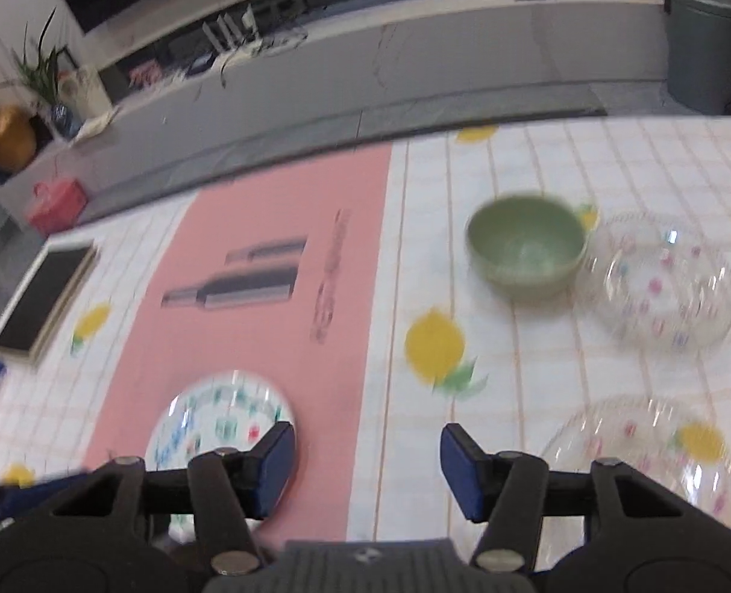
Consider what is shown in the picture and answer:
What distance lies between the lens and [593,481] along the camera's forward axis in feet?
0.251

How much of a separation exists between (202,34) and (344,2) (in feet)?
1.867

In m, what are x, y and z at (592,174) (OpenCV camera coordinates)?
(0.244, -0.136, 0.433)

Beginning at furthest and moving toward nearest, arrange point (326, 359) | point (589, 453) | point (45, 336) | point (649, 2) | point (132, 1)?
1. point (132, 1)
2. point (649, 2)
3. point (45, 336)
4. point (326, 359)
5. point (589, 453)

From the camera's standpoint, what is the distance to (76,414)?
430 mm

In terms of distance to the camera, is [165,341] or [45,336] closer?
[165,341]

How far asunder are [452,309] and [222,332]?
226 mm

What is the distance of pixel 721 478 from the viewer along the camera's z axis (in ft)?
0.699

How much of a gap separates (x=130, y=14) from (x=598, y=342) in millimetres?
2006

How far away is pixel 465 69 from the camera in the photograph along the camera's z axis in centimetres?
136.0

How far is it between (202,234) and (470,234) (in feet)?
1.192

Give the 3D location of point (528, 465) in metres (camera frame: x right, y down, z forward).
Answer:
(0.035, 0.036, 0.087)

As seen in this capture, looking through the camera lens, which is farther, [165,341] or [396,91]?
[396,91]

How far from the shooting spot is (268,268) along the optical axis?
47.7 centimetres

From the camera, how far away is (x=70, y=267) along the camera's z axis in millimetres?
595

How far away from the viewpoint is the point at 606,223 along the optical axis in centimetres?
38.4

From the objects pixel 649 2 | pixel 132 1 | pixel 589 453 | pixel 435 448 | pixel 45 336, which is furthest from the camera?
pixel 132 1

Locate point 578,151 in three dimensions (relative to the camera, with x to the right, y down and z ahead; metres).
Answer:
(0.244, -0.171, 0.462)

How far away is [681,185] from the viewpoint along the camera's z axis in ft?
1.276

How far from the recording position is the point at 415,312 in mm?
386

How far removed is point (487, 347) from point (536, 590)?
1.007 feet

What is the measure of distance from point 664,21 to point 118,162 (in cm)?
220.4

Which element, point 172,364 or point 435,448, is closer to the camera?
point 435,448
